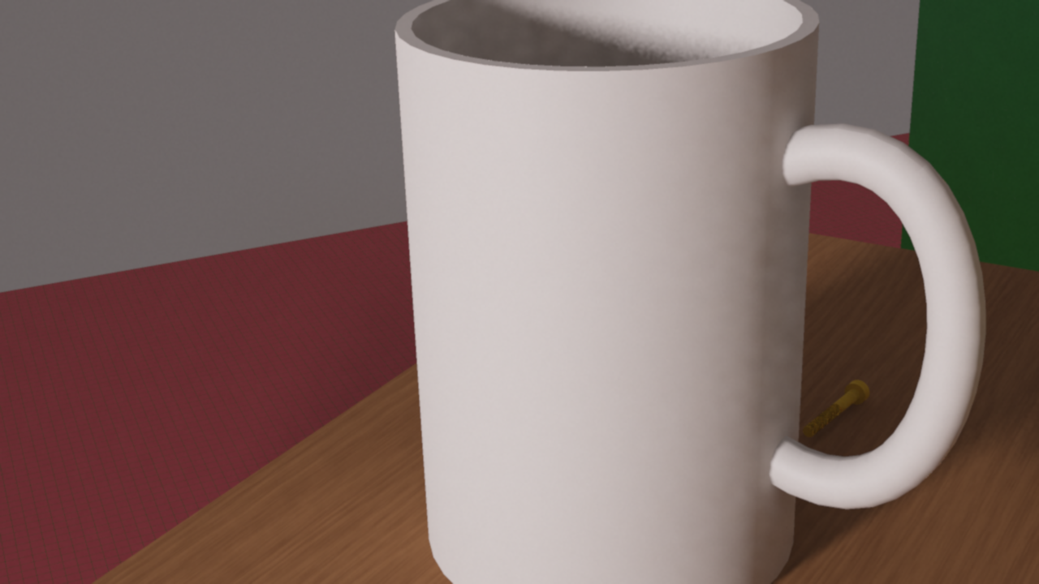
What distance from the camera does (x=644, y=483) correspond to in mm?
267

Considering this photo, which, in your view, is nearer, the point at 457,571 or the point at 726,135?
the point at 726,135

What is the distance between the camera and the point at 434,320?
0.275 metres

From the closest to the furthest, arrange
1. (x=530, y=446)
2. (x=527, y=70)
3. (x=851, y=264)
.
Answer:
(x=527, y=70) → (x=530, y=446) → (x=851, y=264)

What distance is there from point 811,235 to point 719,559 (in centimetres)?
21.3

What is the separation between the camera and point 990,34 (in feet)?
9.848

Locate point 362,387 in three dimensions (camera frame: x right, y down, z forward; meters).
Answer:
(-0.435, 0.264, 3.996)

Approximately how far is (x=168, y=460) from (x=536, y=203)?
3.550 meters

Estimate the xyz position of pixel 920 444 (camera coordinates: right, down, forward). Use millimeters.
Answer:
(72, 28, 260)

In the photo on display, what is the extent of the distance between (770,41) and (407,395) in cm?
14.1

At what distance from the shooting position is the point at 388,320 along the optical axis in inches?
173.40

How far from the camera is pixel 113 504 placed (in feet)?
11.365

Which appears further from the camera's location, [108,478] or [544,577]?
[108,478]

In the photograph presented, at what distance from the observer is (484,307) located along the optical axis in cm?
26.2

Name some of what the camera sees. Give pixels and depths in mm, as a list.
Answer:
- bolt [850, 397]: 358 mm

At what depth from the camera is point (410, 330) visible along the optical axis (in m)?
4.334

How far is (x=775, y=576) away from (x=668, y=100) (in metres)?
0.110

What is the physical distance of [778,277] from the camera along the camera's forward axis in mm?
266
